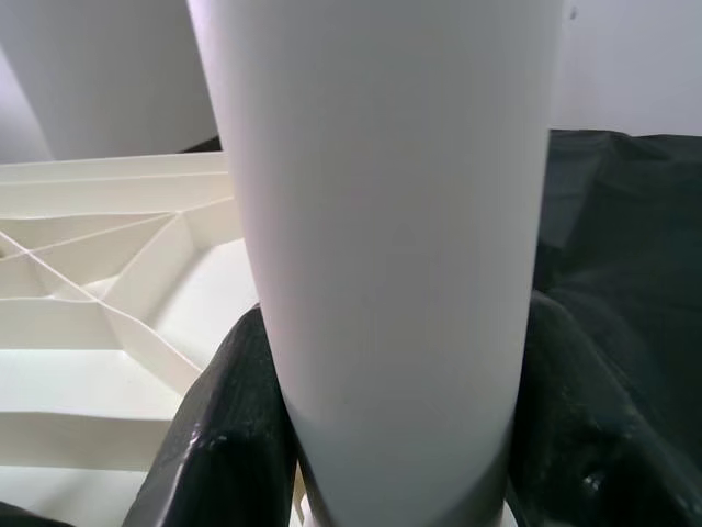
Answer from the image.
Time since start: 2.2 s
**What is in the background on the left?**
A cream-coloured ribbed panel with raised ridges, in front of a grey surface.

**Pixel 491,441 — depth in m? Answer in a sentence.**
The distance between the camera and pixel 491,441 comes out to 0.061 meters.

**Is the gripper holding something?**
Yes, it is

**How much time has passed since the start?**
2.2 s

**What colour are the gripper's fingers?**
Black

